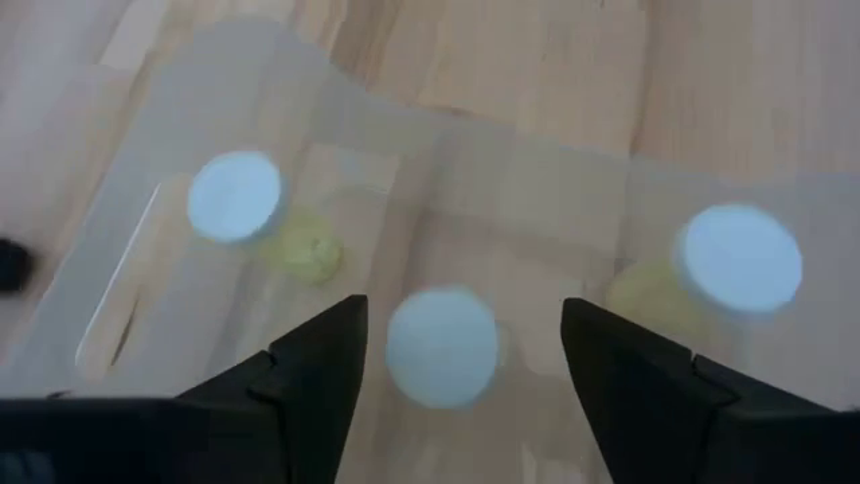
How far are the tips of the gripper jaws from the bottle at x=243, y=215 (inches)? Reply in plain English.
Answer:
Straight-line range from the fingertips to the bottle at x=243, y=215: 2.5 inches.
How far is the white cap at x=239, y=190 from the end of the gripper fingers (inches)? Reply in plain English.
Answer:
Distance from the fingertips to the white cap at x=239, y=190: 2.7 inches.
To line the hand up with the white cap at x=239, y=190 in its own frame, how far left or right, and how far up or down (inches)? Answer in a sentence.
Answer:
To center the white cap at x=239, y=190 on the tool axis, the gripper moves 2.3 inches to the left and 1.2 inches up.
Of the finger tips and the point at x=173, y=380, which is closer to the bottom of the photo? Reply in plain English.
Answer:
The point at x=173, y=380 is closer to the bottom edge than the finger tips.
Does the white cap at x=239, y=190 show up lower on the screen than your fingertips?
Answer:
No.
